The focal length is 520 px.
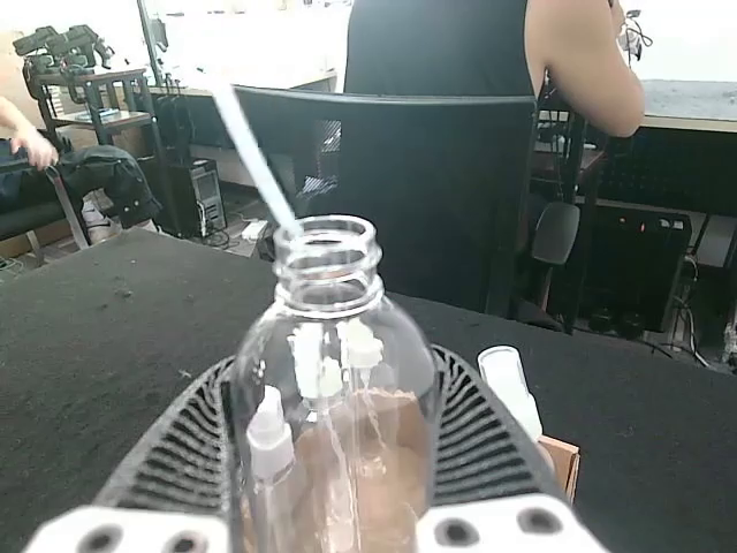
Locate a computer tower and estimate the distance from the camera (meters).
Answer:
(203, 196), 2.324 meters

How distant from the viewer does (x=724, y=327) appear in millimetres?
1627

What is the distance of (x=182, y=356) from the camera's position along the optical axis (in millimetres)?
463

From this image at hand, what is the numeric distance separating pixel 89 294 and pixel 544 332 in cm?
47.1

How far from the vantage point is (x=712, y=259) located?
5.644 feet

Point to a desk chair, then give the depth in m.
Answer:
(461, 174), 0.683 m

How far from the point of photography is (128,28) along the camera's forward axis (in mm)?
2378

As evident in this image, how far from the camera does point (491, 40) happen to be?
27.49 inches

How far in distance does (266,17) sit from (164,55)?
533 millimetres

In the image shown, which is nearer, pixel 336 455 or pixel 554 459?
pixel 336 455

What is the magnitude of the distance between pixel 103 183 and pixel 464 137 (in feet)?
5.094

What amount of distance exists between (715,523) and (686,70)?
189.5 centimetres

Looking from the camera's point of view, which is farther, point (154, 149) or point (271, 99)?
point (154, 149)

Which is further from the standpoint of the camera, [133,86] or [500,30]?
[133,86]

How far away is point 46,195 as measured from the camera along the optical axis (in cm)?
171.0

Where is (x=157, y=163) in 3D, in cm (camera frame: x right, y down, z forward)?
(-84.7, -44.5, 218.1)

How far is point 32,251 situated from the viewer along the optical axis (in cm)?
214.3

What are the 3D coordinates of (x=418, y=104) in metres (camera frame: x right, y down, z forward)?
(0.072, -0.207, 0.653)

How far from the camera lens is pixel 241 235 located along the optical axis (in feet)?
7.641
